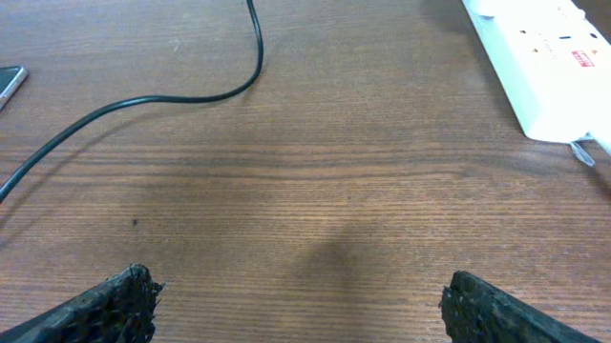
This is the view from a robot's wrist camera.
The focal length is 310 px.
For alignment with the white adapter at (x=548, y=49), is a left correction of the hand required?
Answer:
Nope
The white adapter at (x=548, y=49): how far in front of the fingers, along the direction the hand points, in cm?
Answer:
14.5 cm
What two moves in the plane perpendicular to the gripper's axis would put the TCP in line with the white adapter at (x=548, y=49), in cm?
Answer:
Right 16.0 cm, up 6.0 cm
